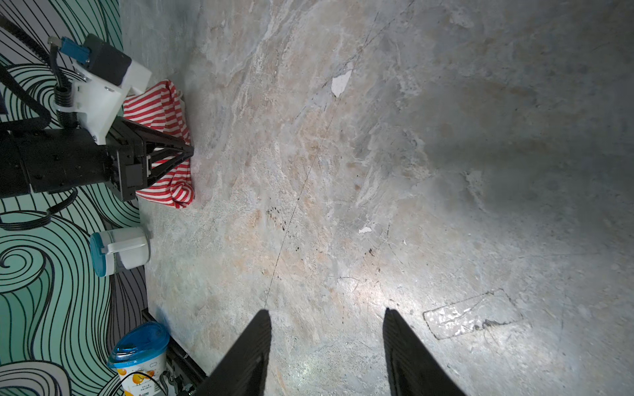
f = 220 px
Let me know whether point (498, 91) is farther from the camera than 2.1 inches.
yep

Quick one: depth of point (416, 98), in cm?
14.7 centimetres

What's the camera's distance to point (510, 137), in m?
0.121 metres

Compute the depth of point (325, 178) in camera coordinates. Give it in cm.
19.6 centimetres

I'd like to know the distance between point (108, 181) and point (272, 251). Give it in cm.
20.9 centimetres

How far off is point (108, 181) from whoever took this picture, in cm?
26.0 centimetres

